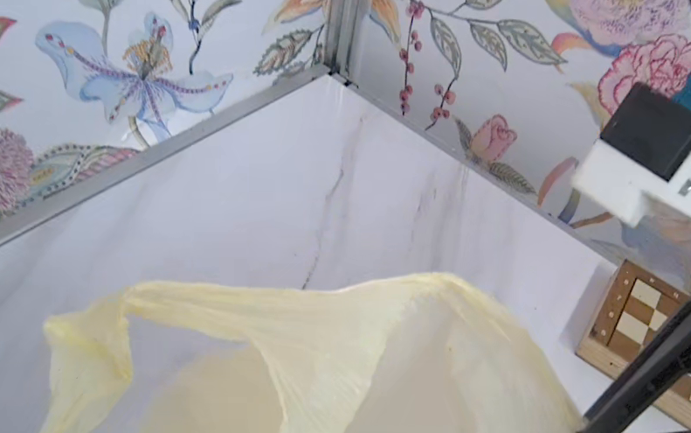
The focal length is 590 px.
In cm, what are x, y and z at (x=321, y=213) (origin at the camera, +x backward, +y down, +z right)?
(-61.8, -0.2, -2.4)

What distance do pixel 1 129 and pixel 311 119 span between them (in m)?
0.324

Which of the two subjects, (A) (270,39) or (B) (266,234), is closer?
(B) (266,234)

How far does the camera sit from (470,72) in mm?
743

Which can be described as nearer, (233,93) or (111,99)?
(111,99)

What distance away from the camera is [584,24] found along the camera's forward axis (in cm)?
62.4

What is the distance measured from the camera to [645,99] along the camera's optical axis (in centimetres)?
21.7

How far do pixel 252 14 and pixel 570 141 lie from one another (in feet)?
1.330

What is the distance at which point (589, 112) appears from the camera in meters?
0.661

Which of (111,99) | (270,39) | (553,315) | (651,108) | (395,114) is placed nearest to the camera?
(651,108)

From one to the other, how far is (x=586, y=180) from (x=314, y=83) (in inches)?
23.32

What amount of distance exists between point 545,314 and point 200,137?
1.377 ft

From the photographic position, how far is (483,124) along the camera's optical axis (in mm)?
762

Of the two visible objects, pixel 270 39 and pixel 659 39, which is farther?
pixel 270 39

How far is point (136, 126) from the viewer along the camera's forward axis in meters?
0.670

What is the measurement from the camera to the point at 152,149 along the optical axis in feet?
2.195

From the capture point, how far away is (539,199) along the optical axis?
753mm

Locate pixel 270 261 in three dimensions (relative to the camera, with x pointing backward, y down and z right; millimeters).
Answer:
(-566, 41, -70)

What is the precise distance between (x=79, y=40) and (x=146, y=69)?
0.278 feet

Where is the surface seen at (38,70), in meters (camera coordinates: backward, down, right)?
(-0.552, -0.122, -0.274)

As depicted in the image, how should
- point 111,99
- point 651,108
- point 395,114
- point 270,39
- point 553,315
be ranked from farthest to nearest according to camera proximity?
point 395,114
point 270,39
point 111,99
point 553,315
point 651,108

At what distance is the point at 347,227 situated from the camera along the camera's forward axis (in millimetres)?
610

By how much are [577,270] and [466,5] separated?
12.68 inches
